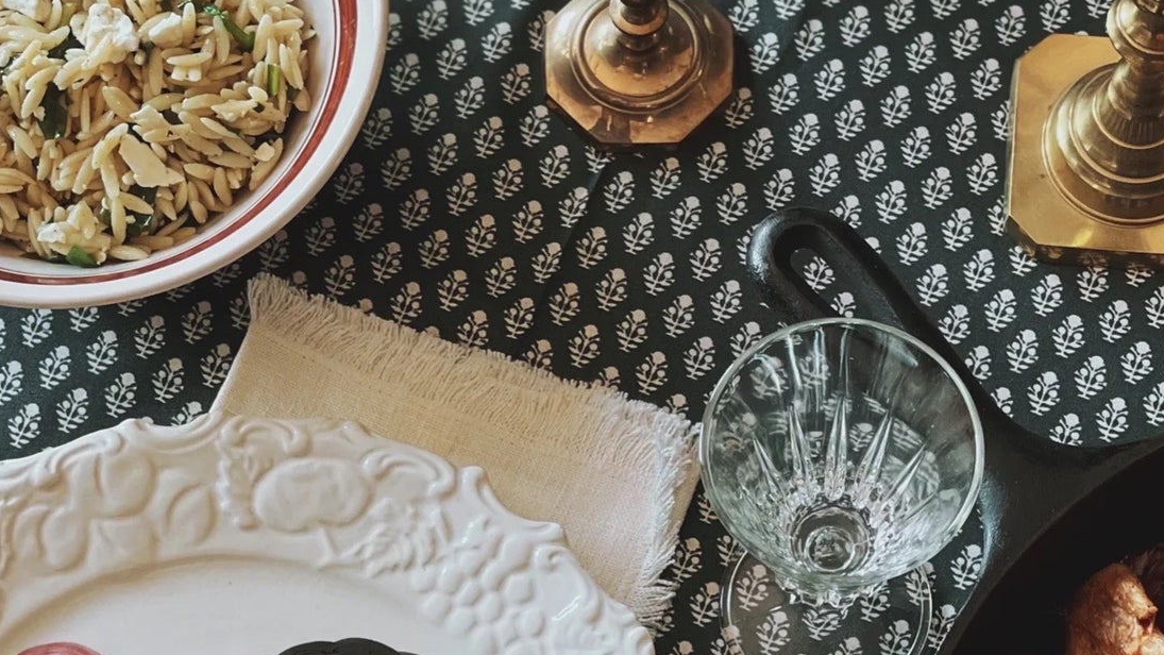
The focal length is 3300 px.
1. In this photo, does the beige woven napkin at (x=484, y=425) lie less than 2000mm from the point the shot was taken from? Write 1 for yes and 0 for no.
1
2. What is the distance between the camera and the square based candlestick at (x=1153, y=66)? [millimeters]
That's 1030mm.
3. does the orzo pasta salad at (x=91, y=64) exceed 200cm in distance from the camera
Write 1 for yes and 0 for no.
0
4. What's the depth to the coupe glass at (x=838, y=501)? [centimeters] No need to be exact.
About 102cm from the camera.
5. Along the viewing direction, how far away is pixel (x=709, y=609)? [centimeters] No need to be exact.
It's roughly 103cm from the lens.
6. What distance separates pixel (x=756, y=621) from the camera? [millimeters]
Somewhere near 1027mm.
